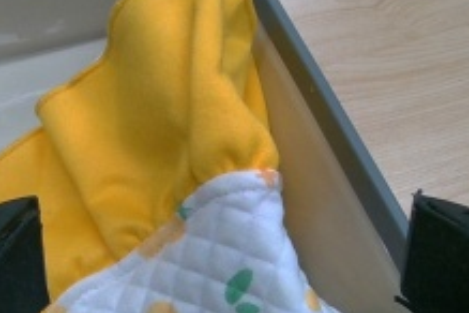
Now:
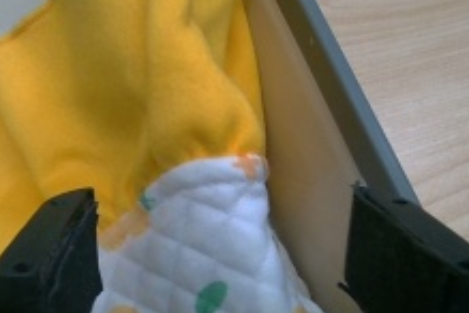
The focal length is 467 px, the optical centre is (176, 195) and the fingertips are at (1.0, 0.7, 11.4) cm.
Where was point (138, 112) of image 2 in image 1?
[178, 140]
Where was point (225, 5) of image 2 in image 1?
[244, 62]
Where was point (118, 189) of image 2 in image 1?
[156, 206]
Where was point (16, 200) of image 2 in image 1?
[64, 219]
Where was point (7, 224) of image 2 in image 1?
[53, 240]
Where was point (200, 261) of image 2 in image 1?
[229, 255]
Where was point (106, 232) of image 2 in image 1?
[144, 242]
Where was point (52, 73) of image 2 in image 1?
[101, 115]
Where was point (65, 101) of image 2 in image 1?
[112, 137]
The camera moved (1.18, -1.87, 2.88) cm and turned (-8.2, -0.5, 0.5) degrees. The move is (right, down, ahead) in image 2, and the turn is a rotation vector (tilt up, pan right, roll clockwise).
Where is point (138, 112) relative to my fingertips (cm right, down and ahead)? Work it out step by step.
In image 1: (178, 140)
Lens distortion: small
Corrected for the turn = (178, 140) rotated by (8.2, 0.5, -0.5) degrees = (181, 71)
Disparity in x = 181 - 138 = 43 px
Pixels from centre = 181 - 176 = 5 px
Depth = (focal length * move right - pixels from centre * move ahead) / disparity = (467 * 1.18 - 5 * 2.88) / 43 = (551.06 - 14.4) / 43 = 536.66 / 43 = 12.5 cm
Right of the camera = (x - centre x) * depth / focal length = (138 - 176) * 12.5 / 467 = -1.0 cm
Down from the camera = (y - centre y) * depth / focal length = (112 - 195) * 12.5 / 467 = -2.2 cm
From the fingertips = (right, down, depth) - fingertips = (-1.0, -2.2, 12.5) - (1.0, 0.7, 11.4) = (-2.0, -2.9, 1.1) cm
If I closed now, would that point be between the fingertips? no
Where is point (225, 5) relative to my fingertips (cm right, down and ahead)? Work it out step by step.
In image 1: (244, 62)
Lens distortion: small
Corrected for the turn = (244, 62) rotated by (8.2, 0.5, -0.5) degrees = (250, -15)
Disparity in x = 250 - 225 = 25 px
Pixels from centre = 250 - 176 = 74 px
Depth = (focal length * move right - pixels from centre * move ahead) / disparity = (467 * 1.18 - 74 * 2.88) / 25 = (551.06 - 213.12) / 25 = 337.94 / 25 = 13.5 cm
Right of the camera = (x - centre x) * depth / focal length = (225 - 176) * 13.5 / 467 = 1.4 cm
Down from the camera = (y - centre y) * depth / focal length = (5 - 195) * 13.5 / 467 = -5.5 cm
From the fingertips = (right, down, depth) - fingertips = (1.4, -5.5, 13.5) - (1.0, 0.7, 11.4) = (0.4, -6.2, 2.1) cm
If I closed now, would that point be between the fingertips? no
